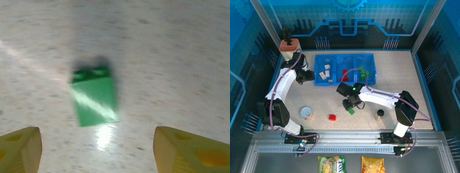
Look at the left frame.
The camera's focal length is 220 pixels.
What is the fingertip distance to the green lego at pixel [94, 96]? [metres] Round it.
0.07 metres.
